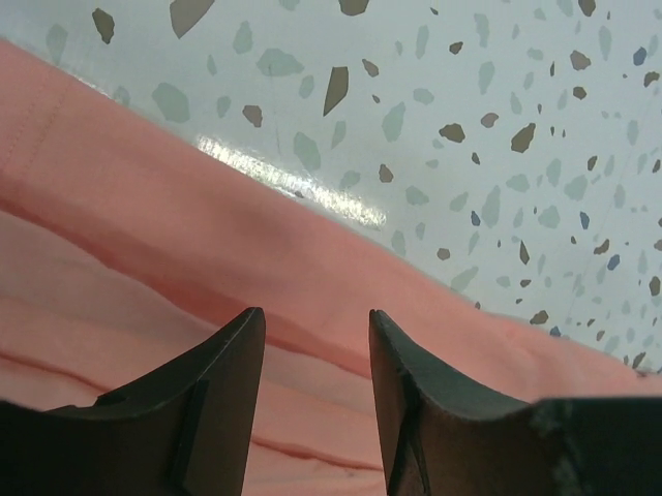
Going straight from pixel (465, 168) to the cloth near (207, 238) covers 6.3 inches.
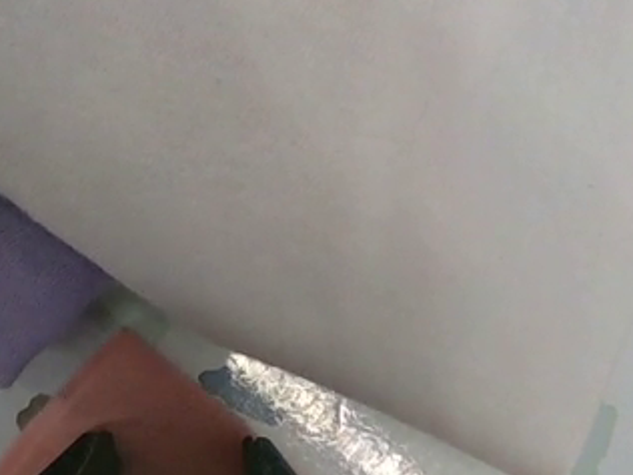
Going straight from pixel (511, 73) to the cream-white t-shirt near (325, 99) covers 1.1 inches.
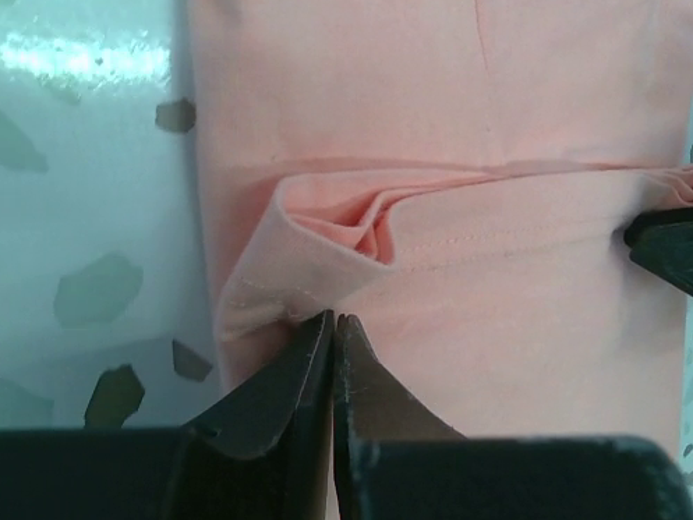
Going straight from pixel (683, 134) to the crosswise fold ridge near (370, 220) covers 6.8 inches.
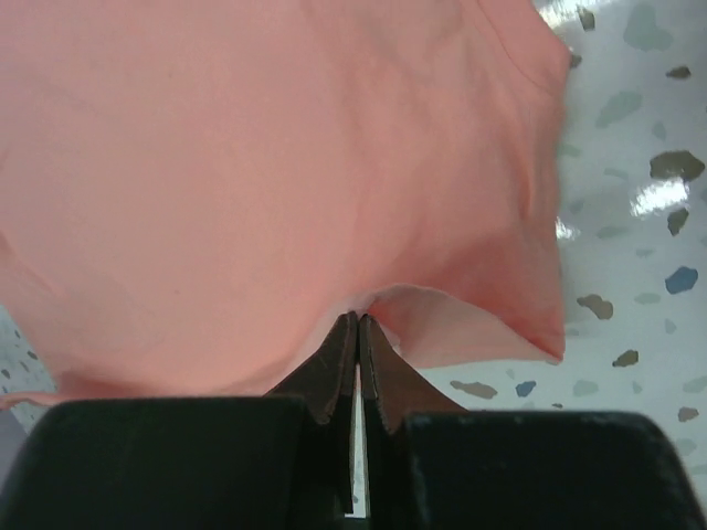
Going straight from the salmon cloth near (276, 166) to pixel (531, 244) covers 6.7 inches.
